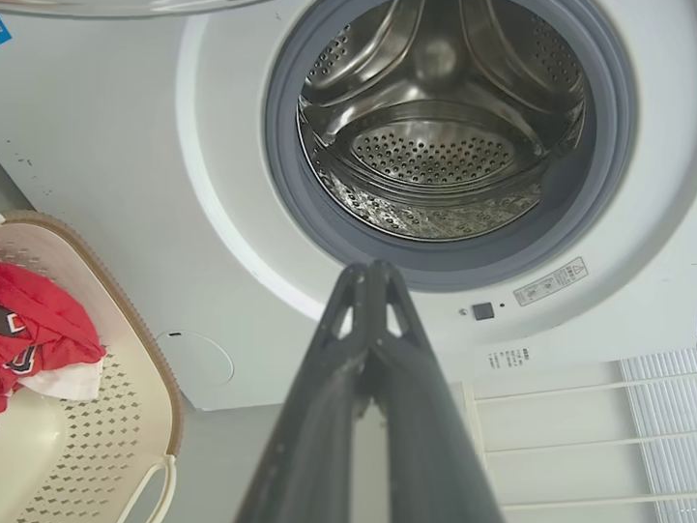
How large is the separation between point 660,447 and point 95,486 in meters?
1.891

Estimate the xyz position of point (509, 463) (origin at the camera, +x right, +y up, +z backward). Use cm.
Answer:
(63.8, -80.0, -185.6)

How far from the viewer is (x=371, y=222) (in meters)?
0.567

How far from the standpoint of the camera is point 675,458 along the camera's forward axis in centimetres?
165.1

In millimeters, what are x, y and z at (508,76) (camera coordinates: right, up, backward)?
(259, 300, -742)

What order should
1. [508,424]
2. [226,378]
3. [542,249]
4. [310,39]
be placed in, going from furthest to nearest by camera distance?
1. [508,424]
2. [226,378]
3. [542,249]
4. [310,39]

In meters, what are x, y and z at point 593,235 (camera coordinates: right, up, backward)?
(0.249, 0.027, -0.466)

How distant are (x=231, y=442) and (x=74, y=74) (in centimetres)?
62.2

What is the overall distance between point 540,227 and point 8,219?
1.592ft

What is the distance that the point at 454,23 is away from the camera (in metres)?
0.714

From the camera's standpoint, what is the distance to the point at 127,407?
0.539 meters

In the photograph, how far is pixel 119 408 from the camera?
540mm

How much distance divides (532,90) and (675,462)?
1631 millimetres

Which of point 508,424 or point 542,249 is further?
point 508,424

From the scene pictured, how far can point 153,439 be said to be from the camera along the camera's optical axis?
52.3cm

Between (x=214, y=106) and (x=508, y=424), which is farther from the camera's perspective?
(x=508, y=424)

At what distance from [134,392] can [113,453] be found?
0.066m

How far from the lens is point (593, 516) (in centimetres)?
171.0

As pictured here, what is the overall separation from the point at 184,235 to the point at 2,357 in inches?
7.78

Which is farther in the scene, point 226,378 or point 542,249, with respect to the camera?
point 226,378

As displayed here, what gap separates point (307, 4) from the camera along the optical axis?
39.3cm

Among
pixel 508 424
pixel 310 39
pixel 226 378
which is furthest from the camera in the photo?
pixel 508 424

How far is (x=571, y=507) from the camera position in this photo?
5.649ft
